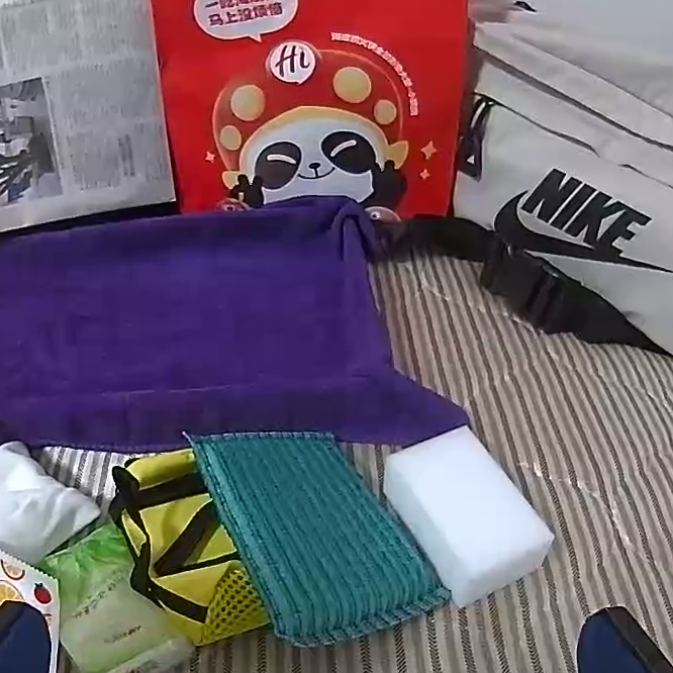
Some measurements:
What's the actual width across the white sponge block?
55 mm.
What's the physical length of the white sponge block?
85 mm.
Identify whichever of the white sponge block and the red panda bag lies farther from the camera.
The red panda bag.
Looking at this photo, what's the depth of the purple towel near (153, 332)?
424 mm.
